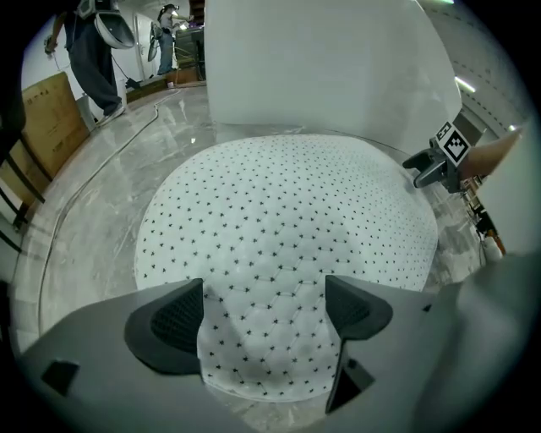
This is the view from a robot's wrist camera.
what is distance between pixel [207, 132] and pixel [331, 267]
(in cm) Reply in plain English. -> ~34.4 centimeters
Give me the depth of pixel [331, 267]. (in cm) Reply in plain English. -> I'd say 11.8 centimeters.
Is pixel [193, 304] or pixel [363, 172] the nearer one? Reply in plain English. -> I'd say pixel [193, 304].
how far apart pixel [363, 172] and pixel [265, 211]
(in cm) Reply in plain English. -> The distance is about 24.0 centimeters.
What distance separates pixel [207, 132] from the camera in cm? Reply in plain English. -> I'd estimate 24.4 centimeters.
